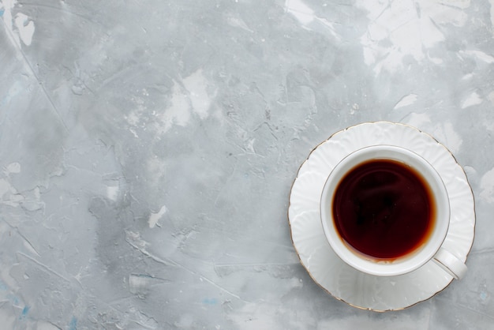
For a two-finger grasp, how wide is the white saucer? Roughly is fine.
6 inches
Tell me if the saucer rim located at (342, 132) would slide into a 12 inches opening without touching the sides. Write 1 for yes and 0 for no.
1
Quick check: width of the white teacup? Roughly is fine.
4 inches
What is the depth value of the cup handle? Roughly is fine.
23 inches
